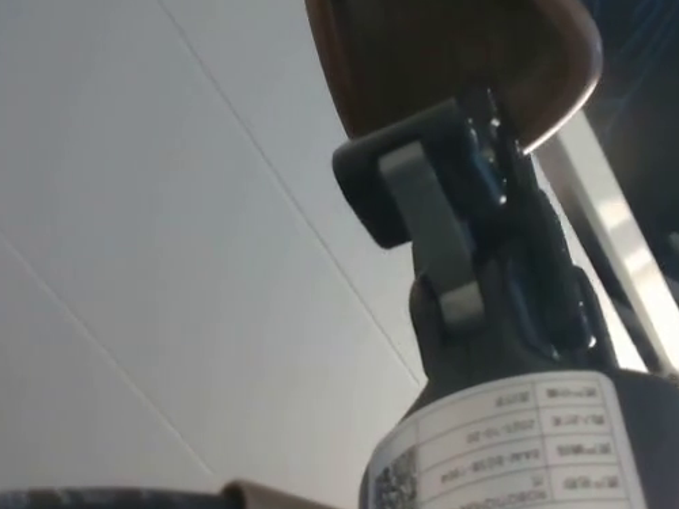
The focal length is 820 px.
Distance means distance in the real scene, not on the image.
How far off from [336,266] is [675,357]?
4.109 ft

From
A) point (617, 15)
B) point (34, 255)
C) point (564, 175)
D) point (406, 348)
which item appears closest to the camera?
point (34, 255)

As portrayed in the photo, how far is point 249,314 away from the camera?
158.1 cm

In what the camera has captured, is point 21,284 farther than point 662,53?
No

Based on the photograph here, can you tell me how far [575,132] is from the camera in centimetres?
203.3

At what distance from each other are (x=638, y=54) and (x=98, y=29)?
1.891 meters

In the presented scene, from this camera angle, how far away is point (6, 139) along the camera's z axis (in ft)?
4.443

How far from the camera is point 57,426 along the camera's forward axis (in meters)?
1.548

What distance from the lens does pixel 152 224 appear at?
57.95 inches

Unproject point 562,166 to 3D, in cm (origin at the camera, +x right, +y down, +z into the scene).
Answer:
(57.3, -22.6, 209.5)

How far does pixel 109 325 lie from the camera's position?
1.509 meters

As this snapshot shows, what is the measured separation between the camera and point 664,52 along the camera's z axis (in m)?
2.655

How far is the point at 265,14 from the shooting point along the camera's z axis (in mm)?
1405

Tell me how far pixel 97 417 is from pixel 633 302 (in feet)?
4.815

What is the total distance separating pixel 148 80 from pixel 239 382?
23.52 inches

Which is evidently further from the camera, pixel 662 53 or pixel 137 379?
pixel 662 53

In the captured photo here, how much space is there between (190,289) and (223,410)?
0.264 m

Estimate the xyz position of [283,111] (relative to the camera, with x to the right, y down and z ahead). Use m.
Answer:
(-0.100, -0.253, 1.471)

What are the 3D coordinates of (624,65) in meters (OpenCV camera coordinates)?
(0.917, -0.609, 2.636)

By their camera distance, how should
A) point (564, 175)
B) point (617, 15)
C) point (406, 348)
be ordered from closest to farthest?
point (406, 348), point (564, 175), point (617, 15)

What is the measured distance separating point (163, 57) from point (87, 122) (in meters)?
0.164

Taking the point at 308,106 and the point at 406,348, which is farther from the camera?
the point at 406,348

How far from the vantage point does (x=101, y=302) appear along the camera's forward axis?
149.2cm
